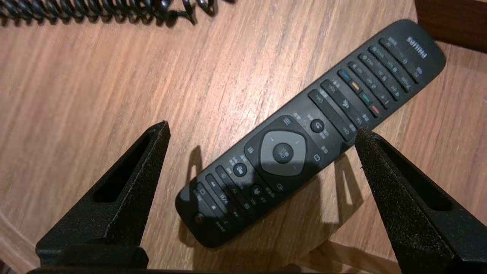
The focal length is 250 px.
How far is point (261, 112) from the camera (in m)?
0.191
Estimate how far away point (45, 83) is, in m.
0.199
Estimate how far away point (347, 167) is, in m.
0.181
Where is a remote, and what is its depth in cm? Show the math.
Position in the image: (289, 152)
Edge pixels: (189, 228), (430, 36)
Size in pixels = sqrt((430 - 189)^2 + (228 - 36)^2) = 308 px
True size ≈ 20.4 cm
Depth = focal length * true size / size in pixels = 250 * 20.4 / 308 = 16.6 cm
